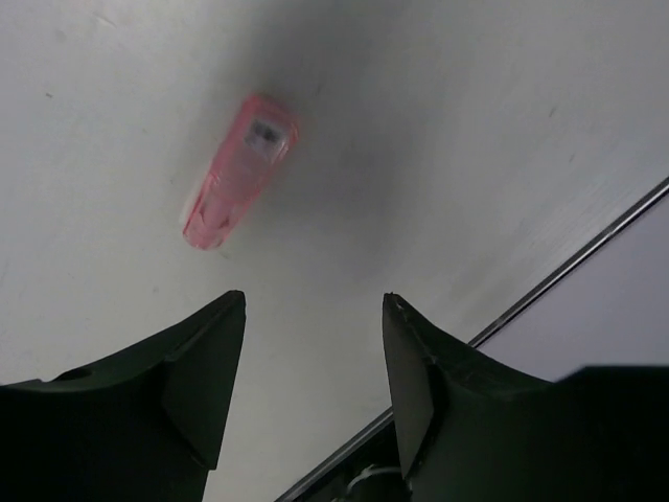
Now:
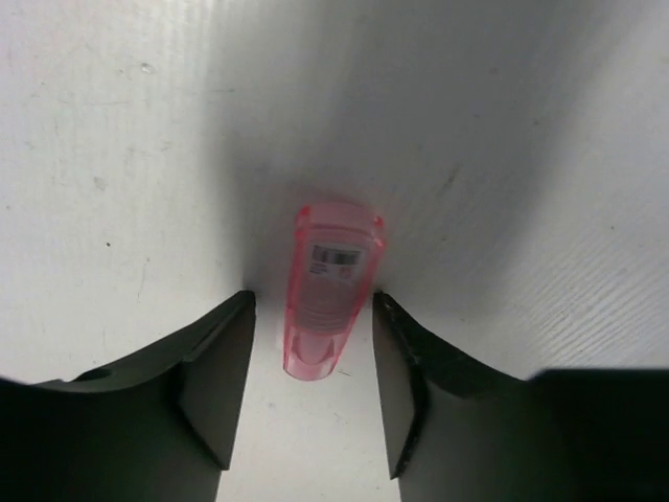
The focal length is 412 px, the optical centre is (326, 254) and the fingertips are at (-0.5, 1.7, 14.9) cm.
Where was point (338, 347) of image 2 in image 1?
[234, 218]
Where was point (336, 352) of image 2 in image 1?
[231, 223]
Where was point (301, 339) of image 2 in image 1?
[209, 202]
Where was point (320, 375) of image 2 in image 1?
[211, 244]
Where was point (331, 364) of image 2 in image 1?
[223, 235]
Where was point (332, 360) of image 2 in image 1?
[226, 230]
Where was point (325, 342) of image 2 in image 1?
[227, 210]
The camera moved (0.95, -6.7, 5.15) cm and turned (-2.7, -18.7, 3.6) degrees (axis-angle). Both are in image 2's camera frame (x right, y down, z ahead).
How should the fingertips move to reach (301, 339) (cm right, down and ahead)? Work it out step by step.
In image 1: (209, 202)
Lens distortion: small
Without the rotation = (209, 202) rotated by (2.7, 18.7, -3.6) degrees = (343, 187)
Parallax in y = 187 − 339 = -152 px
Pixels from centre = 187 − 254 = -67 px
Depth = (focal length × move down − pixels from centre × move ahead) / parallax = (412 × (-6.7) − (-67) × 5.15) / (-152) = (-2760.4 − (-345.05)) / (-152) = -2415.35 / (-152) = 15.9 cm
Right of the camera = (x − centre x) × depth / focal length = (301 − 326) × 15.9 / 412 = -1.0 cm
Down from the camera = (y − centre y) × depth / focal length = (339 − 254) × 15.9 / 412 = 3.3 cm
Offset = (right, down, depth) − fingertips = (-1.0, 3.3, 15.9) − (-0.5, 1.7, 14.9) = (-0.5, 1.6, 1.0) cm
Between the fingers? maybe
